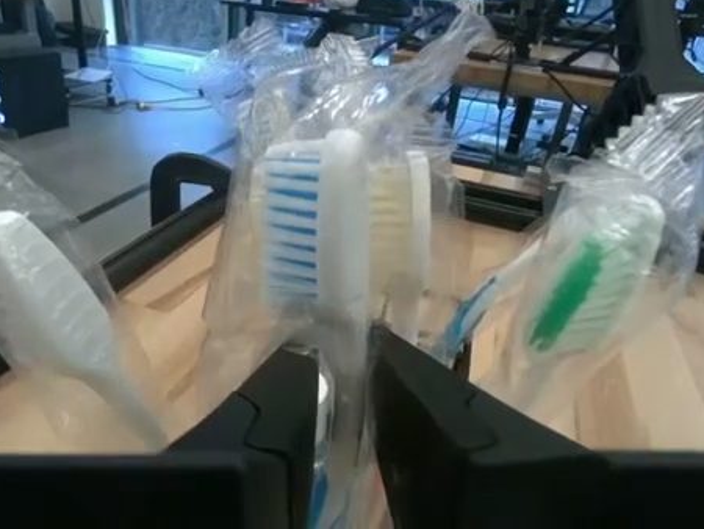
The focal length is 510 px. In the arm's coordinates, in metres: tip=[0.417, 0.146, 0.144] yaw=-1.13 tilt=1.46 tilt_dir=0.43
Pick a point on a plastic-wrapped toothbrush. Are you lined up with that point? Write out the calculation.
Plastic-wrapped toothbrush: pixel (340, 215)
Going straight down, the gripper lands at: (344, 340)
Error right in the image: about -0.005 m
Error up in the image: about -0.005 m (as if seen from straight overhead; perspective puts the point's pixel above the landing spot)
Image right, in the arm's axes = (cos(yaw), sin(yaw)) = (cos(-1.13), sin(-1.13)) = (0.427, -0.904)
Image up, in the arm's axes = (-sin(yaw), cos(yaw)) = (0.904, 0.427)
Move = error right * image right + error up * image up = -0.005 * (0.427, -0.904) + (-0.005) * (0.904, 0.427) = (-0.007, 0.002) m
Goal = tip + move = (0.417, 0.146) + (-0.007, 0.002) = (0.410, 0.148) m
Distance to move = sqrt((-0.007)^2 + 0.002^2) = 0.007 m
Lined up (within 0.02 m)? 0.007 < 0.02, so yes
